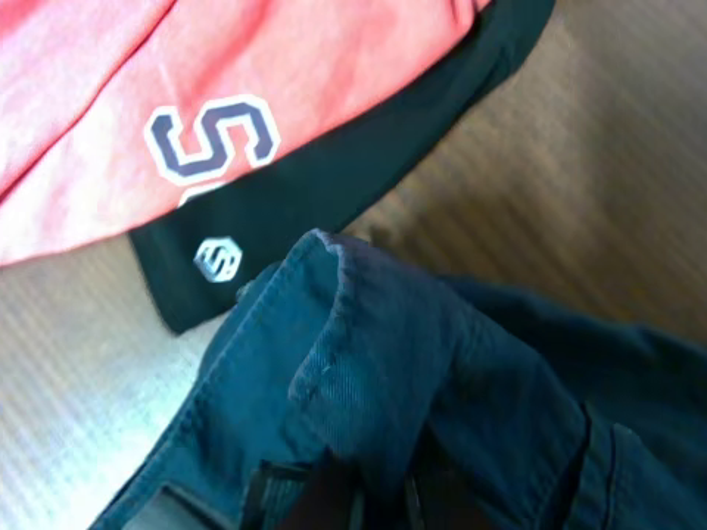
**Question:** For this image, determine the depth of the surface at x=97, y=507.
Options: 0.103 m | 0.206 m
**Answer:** 0.206 m

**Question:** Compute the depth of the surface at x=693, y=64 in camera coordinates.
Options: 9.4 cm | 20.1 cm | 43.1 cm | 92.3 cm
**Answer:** 20.1 cm

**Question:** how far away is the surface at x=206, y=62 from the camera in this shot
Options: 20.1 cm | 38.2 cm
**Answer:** 20.1 cm

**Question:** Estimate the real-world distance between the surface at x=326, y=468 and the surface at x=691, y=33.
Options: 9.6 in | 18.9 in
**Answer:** 9.6 in

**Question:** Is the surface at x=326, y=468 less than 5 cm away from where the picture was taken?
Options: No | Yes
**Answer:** No

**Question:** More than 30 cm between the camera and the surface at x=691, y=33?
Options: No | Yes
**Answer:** No

